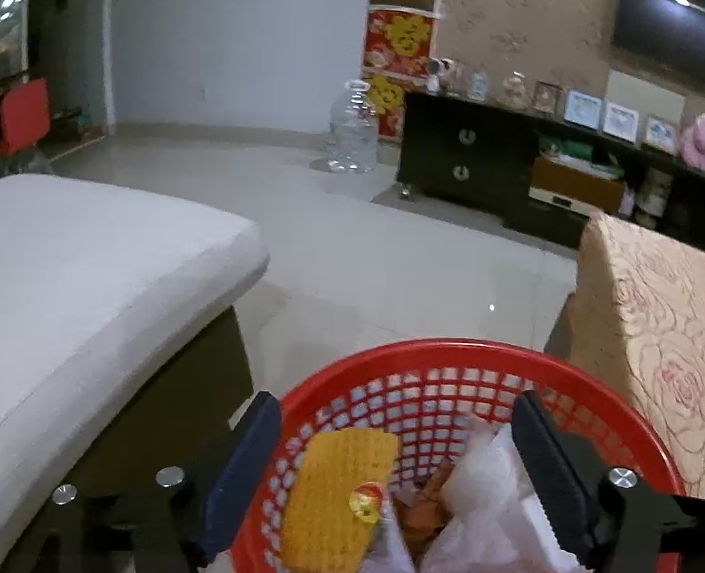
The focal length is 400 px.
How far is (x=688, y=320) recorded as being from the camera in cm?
34.5

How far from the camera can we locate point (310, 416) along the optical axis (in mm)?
198

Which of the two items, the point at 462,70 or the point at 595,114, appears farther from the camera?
the point at 462,70

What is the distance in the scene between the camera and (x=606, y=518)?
56 millimetres

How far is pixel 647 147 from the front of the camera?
1042 millimetres

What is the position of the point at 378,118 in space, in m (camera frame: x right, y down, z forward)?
(0.107, -0.794, 1.754)

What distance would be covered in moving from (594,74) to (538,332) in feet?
3.97

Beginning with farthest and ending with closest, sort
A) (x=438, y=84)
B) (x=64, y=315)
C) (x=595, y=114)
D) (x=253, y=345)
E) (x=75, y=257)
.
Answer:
1. (x=438, y=84)
2. (x=595, y=114)
3. (x=253, y=345)
4. (x=75, y=257)
5. (x=64, y=315)

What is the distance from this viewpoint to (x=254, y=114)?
7.136 feet

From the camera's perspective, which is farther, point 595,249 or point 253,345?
point 253,345

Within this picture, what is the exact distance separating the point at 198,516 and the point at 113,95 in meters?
3.68

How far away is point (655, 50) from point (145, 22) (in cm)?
311.3

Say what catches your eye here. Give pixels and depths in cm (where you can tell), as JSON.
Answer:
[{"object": "red basket", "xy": [660, 454], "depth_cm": 14.0}, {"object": "yellow waffle-textured packet", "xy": [340, 505], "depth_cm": 15.0}, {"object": "white cushion", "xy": [29, 297]}]

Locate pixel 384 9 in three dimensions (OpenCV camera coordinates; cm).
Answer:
(11.3, -129.9, 153.0)

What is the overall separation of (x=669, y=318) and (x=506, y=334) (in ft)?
1.96

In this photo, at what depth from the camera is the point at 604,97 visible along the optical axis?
1.30 meters

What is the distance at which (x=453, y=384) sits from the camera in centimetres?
23.4

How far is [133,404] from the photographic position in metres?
0.34
